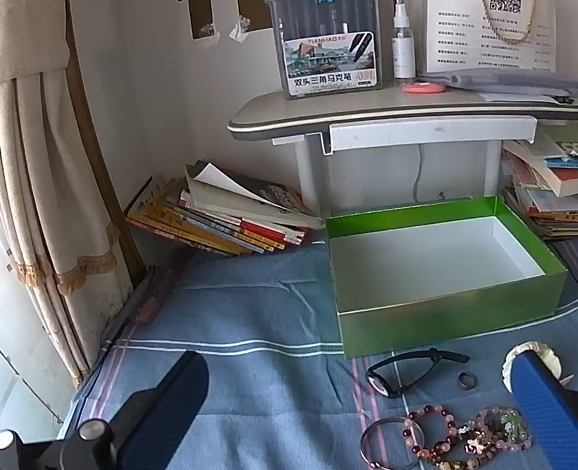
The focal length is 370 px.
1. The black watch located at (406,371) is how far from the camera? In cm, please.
about 36.4 cm
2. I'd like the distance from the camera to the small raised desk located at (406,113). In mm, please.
about 371 mm
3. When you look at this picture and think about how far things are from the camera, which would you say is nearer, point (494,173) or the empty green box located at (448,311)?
the empty green box located at (448,311)
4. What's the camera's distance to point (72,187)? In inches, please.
about 16.1 in
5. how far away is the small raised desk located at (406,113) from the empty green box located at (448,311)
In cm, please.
about 21.9 cm
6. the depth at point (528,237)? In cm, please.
about 42.0 cm
